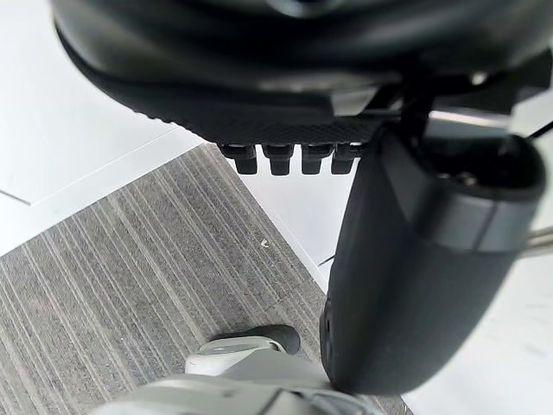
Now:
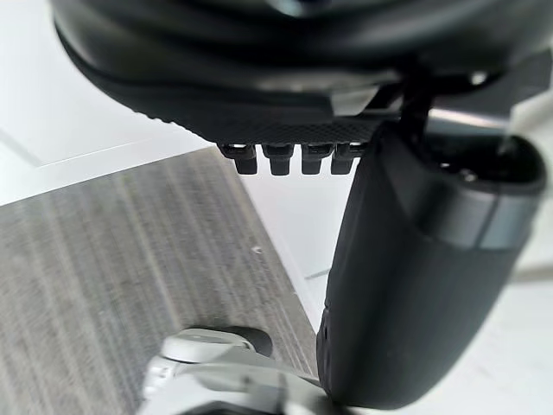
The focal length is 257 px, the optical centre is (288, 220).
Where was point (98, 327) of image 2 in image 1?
[122, 352]
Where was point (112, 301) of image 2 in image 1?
[131, 324]
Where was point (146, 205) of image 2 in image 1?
[144, 222]
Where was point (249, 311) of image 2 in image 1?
[269, 308]
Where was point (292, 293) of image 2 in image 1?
[310, 281]
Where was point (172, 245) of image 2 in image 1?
[178, 257]
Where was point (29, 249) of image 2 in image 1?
[43, 289]
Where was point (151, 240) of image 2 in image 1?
[157, 256]
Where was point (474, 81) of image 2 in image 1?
on the gripper
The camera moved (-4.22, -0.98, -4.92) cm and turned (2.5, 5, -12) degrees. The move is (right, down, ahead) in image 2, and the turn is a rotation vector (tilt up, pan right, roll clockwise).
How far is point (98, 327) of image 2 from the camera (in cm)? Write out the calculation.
Match in image 1: (122, 352)
Lens distortion: small
Corrected for the turn = (122, 352) rotated by (-2.5, -5, 12) degrees = (56, 333)
Disparity in x = 56 - 98 = -42 px
Pixels from centre = 56 - 288 = -232 px
Depth = (focal length · move right - pixels from centre · move ahead) / disparity = (257 · (-4.22) - (-232) · (-4.92)) / (-42) = (-1084.54 - 1141.44) / (-42) = -2225.98 / (-42) = 53.0 cm
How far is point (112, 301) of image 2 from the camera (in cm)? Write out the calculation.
Match in image 1: (131, 324)
Lens distortion: small
Corrected for the turn = (131, 324) rotated by (-2.5, -5, 12) degrees = (74, 304)
Disparity in x = 74 - 112 = -38 px
Pixels from centre = 74 - 288 = -214 px
Depth = (focal length · move right - pixels from centre · move ahead) / disparity = (257 · (-4.22) - (-214) · (-4.92)) / (-38) = (-1084.54 - 1052.88) / (-38) = -2137.42 / (-38) = 56.2 cm
